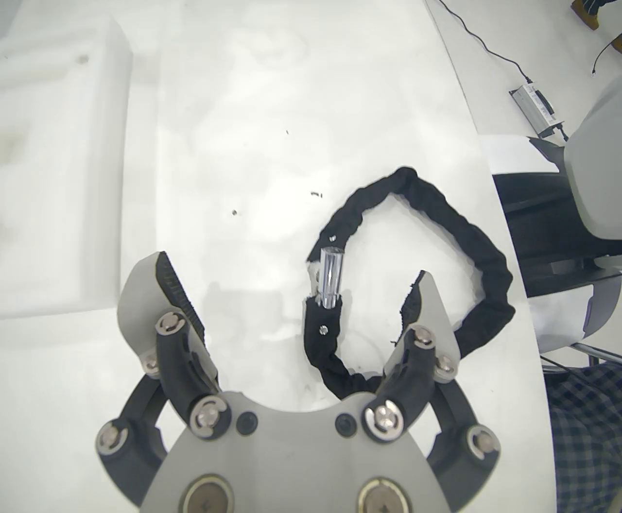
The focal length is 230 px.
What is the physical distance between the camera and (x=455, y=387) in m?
0.078

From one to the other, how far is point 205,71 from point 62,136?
0.529 feet

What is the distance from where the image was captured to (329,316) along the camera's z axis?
188mm

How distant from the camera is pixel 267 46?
26.8cm

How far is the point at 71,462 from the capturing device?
171 millimetres

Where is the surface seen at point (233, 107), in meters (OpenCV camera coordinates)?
(-0.069, -0.167, 0.247)

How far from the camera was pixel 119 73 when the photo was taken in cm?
23.2

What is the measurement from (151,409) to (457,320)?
0.818ft

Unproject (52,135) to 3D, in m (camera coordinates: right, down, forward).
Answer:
(-0.228, -0.116, 0.196)

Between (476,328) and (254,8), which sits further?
(254,8)

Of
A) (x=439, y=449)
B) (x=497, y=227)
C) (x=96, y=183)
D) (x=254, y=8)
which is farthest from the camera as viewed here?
(x=254, y=8)

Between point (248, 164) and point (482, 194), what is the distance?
25.7 cm

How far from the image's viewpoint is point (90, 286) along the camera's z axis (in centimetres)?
17.7

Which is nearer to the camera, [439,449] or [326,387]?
[439,449]

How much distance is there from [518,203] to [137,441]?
32.70 inches

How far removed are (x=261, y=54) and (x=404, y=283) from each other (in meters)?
0.307

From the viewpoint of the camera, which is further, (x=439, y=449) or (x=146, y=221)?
(x=146, y=221)

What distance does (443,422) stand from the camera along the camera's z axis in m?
0.073

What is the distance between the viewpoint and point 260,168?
23.5 centimetres

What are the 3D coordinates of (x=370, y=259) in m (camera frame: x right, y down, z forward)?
(0.070, -0.001, 0.225)

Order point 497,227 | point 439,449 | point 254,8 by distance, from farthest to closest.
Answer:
point 254,8
point 497,227
point 439,449

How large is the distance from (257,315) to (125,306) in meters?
0.130

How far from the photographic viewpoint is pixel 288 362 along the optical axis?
201 millimetres
